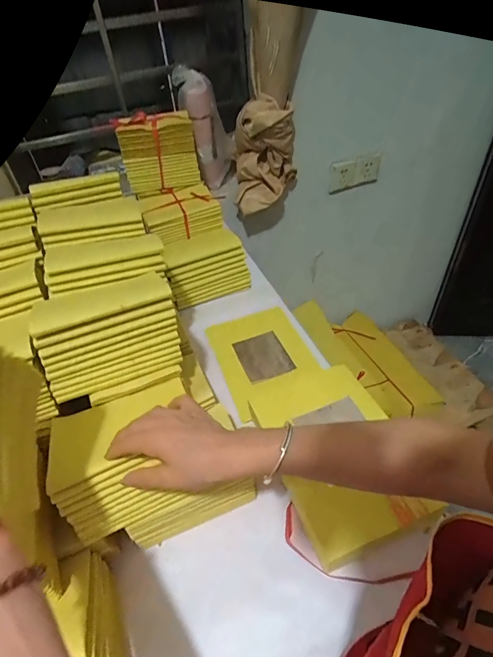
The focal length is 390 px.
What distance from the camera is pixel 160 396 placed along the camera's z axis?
48.4cm

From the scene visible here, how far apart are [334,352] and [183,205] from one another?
750 millimetres

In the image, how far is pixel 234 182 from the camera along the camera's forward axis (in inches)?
42.64

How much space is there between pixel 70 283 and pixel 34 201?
27.5 centimetres

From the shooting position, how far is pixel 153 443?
1.198ft

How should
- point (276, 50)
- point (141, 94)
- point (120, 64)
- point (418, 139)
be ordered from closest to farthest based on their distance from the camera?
1. point (418, 139)
2. point (276, 50)
3. point (141, 94)
4. point (120, 64)

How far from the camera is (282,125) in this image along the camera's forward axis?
3.095ft

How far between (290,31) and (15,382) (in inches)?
34.42

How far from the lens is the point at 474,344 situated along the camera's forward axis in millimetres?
1849

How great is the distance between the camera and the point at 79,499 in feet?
1.312

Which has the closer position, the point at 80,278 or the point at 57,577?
the point at 57,577

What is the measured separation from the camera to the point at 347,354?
133.4 cm

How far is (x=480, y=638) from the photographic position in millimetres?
204

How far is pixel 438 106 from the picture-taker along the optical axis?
0.607ft

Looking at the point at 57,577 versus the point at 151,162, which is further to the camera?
the point at 151,162

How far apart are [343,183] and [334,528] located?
3.377ft

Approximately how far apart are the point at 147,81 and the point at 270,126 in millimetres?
1101

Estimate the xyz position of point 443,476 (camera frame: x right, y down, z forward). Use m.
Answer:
(0.158, 0.119, 0.312)

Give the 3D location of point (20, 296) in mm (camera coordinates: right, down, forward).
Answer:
(-300, -43, 516)

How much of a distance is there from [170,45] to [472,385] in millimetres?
2243

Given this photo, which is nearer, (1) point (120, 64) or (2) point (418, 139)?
(2) point (418, 139)

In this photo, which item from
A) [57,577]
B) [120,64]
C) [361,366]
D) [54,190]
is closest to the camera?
[57,577]

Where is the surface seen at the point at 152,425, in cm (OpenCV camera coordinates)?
(-9.1, 9.5, 37.7)
